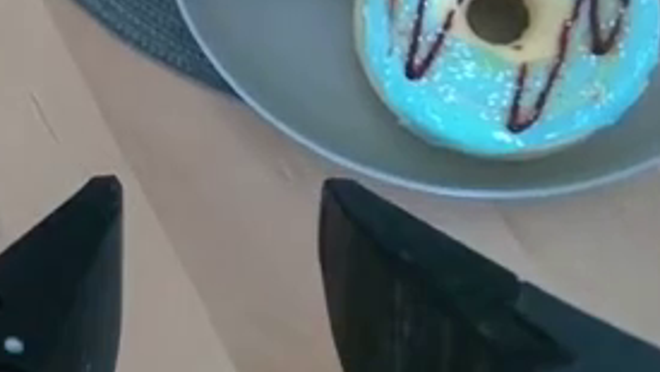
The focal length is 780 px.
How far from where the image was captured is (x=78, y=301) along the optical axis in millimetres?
69

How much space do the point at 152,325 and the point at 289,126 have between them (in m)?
0.07

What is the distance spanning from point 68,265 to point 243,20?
18.8cm

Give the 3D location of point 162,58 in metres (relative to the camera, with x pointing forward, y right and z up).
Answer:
(0.259, -0.057, 0.043)

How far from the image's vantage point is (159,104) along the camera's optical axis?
10.13 inches

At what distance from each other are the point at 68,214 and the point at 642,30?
18.4 centimetres

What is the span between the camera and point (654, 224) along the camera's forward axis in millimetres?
256

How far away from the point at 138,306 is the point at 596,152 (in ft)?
0.47

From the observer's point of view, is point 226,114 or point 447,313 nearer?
point 447,313

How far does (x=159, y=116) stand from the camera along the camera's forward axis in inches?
10.10

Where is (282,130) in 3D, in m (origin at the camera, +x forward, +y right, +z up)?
(0.235, -0.015, 0.016)

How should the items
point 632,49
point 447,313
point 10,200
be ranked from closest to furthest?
point 447,313, point 632,49, point 10,200

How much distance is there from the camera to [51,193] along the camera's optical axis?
24.9 cm

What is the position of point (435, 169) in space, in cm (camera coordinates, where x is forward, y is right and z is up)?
(24.1, 2.9, 0.5)

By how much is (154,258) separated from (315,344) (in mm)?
55

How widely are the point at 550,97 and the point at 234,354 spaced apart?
0.382 ft

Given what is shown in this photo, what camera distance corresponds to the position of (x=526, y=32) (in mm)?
235

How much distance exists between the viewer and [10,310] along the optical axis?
0.214ft

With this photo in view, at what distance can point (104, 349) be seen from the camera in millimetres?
85

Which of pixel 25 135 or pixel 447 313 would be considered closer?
pixel 447 313

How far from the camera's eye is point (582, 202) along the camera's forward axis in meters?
0.26

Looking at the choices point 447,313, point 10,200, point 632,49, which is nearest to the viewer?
point 447,313

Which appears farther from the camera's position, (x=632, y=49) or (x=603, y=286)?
(x=603, y=286)
